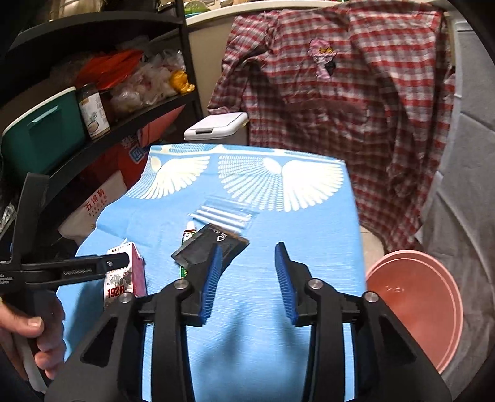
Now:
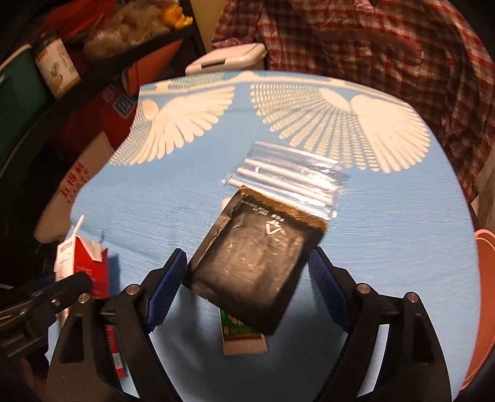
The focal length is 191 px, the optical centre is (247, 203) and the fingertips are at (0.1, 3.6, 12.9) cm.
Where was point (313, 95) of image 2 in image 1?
[257, 164]
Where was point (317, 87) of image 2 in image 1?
[262, 158]
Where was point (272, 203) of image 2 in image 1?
[216, 226]
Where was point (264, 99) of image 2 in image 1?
[226, 167]
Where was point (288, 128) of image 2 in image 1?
[234, 186]
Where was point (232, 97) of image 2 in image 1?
[207, 164]
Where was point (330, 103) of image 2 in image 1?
[267, 169]
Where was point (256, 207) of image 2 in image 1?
[211, 229]
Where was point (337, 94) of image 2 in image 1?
[275, 161]
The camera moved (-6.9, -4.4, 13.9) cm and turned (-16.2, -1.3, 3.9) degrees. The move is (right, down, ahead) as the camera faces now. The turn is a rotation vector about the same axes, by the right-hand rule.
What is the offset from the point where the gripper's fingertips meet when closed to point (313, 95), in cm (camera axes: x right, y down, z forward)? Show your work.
Match in image 1: (257, 164)
Lens distortion: too large to triangulate
Estimated depth: about 22.1 cm
Right of the camera: about 9.2 cm
Down from the camera: about -14.8 cm
From the fingertips = (right, down, depth) - fingertips = (9.2, -14.8, 22.1) - (0.1, 3.6, 12.9) = (9.1, -18.4, 9.2) cm
Between the fingers? no
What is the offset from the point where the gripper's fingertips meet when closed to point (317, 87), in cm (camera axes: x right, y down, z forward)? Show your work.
Match in image 1: (262, 158)
Lens distortion: too large to triangulate
Estimated depth: about 22.6 cm
Right of the camera: about 10.2 cm
Down from the camera: about -16.7 cm
From the fingertips = (right, down, depth) - fingertips = (10.2, -16.7, 22.6) - (0.1, 3.6, 12.9) = (10.1, -20.3, 9.7) cm
Between the fingers? no
